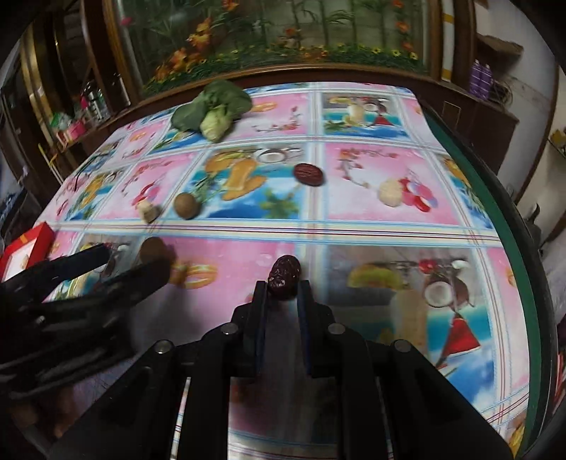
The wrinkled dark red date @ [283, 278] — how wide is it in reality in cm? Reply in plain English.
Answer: 1.7cm wide.
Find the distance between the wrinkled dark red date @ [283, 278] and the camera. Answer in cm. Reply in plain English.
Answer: Approximately 11.9cm.
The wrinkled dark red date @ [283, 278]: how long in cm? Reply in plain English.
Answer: Somewhere around 2.7cm.
